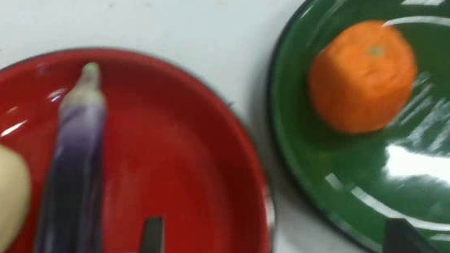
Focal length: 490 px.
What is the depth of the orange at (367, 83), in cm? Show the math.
Actual size: about 6.1 cm
Edge pixels: (329, 43), (397, 114)
Size in pixels = sqrt((397 - 329)^2 + (114 - 43)^2) = 98 px
Depth = focal length * actual size / size in pixels = 490 * 6.1 / 98 = 30.5 cm
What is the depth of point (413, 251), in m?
0.148
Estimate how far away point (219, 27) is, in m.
0.372
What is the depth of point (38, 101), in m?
0.347
